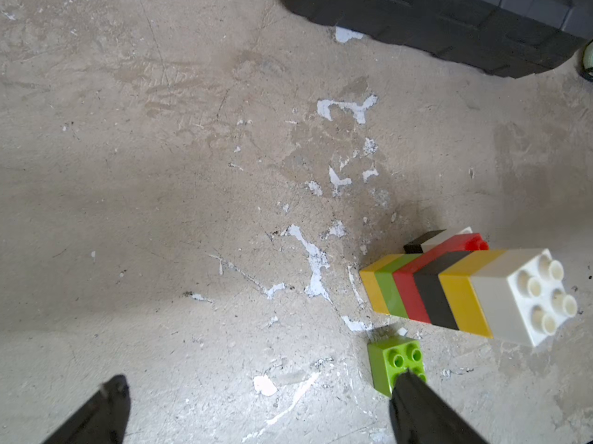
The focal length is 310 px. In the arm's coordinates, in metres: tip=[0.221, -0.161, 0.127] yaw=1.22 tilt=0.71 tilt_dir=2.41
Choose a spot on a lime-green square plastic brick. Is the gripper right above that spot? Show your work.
Lime-green square plastic brick: pixel (394, 354)
Where the gripper would land: (213, 330)
Gap right in the image ≈ 0.123 m
Gap up in the image ≈ -0.017 m
Image right, in the arm's axes = (cos(yaw), sin(yaw)) = (cos(1.22), sin(1.22)) = (0.344, 0.939)
Image up, in the arm's axes = (-sin(yaw), cos(yaw)) = (-0.939, 0.344)
Move = gap right * image right + gap up * image up = 0.123 * (0.344, 0.939) + (-0.017) * (-0.939, 0.344) = (0.058, 0.110) m
Goal = tip + move = (0.221, -0.161) + (0.058, 0.110) = (0.279, -0.051) m
Length of the move = sqrt(0.058^2 + 0.110^2) = 0.124 m
Lined up (within 0.02 m)? 0.124 >= 0.02, so no
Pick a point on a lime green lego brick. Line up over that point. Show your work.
Lime green lego brick: pixel (385, 272)
Where the gripper would land: (213, 330)
Gap right in the image ≈ 0.112 m
Gap up in the image ≈ 0.036 m
Image right, in the arm's axes = (cos(yaw), sin(yaw)) = (cos(1.22), sin(1.22)) = (0.344, 0.939)
Image up, in the arm's axes = (-sin(yaw), cos(yaw)) = (-0.939, 0.344)
Move = gap right * image right + gap up * image up = 0.112 * (0.344, 0.939) + 0.036 * (-0.939, 0.344) = (0.005, 0.118) m
Goal = tip + move = (0.221, -0.161) + (0.005, 0.118) = (0.226, -0.043) m
Length of the move = sqrt(0.005^2 + 0.118^2) = 0.118 m
Already lined up (within 0.02 m)? 0.118 >= 0.02, so no
